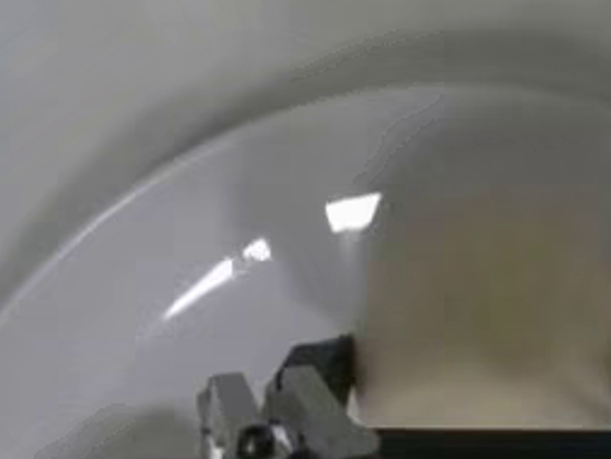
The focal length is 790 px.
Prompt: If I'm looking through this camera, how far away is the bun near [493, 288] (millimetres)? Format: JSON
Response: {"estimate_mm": 227}

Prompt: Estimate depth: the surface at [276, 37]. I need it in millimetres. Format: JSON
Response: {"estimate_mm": 251}

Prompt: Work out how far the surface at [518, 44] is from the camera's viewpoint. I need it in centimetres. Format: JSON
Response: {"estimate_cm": 24.0}

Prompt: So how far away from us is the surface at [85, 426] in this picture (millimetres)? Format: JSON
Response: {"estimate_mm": 248}

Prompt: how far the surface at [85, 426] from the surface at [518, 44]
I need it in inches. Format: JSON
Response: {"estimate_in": 6.8}

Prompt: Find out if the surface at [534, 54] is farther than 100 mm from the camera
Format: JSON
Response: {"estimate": true}

